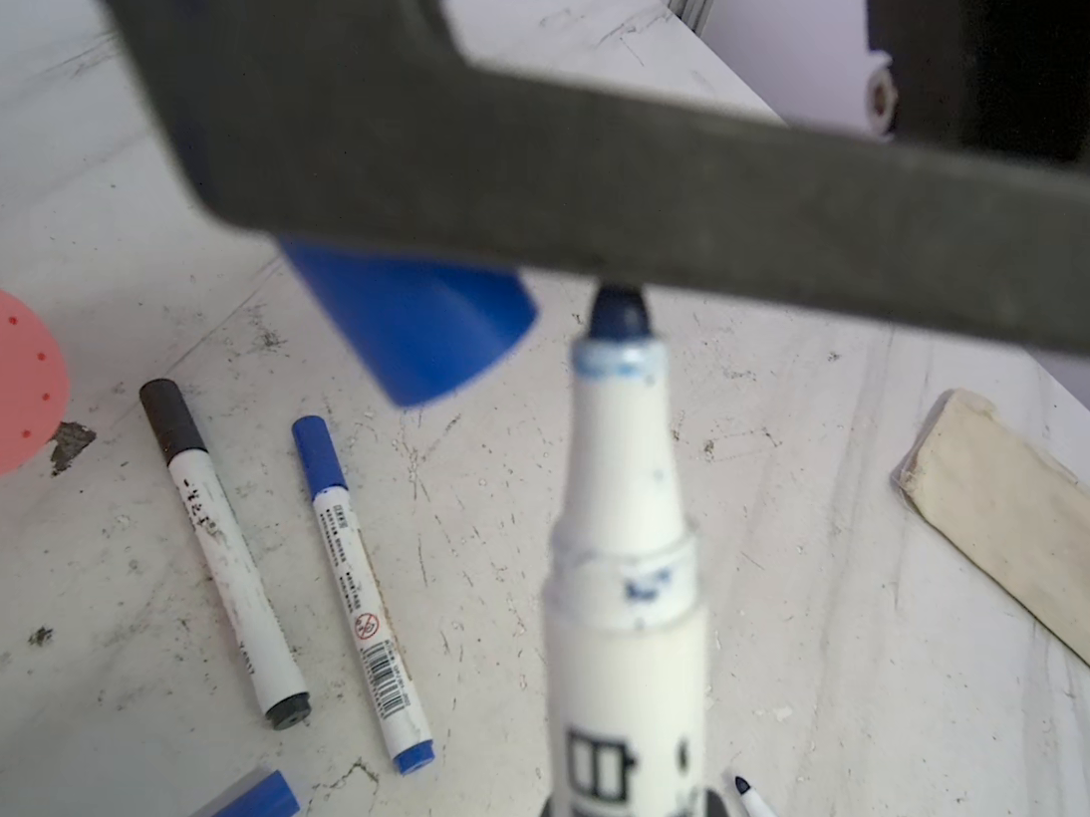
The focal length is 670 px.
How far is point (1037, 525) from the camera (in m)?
0.413
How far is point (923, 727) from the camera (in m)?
0.314
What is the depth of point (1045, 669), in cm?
36.1
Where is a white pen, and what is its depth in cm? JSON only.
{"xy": [280, 686], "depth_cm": 22.0}
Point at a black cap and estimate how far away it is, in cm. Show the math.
Location: (160, 396)
Opposite edges: (154, 379), (184, 451)
Apparent size = √((184 − 154)² + (451 − 379)²) = 78 px
Actual size ≈ 3.1 cm
Depth = focal length × actual size ÷ apparent size = 670 × 3.1 ÷ 78 = 26.6 cm
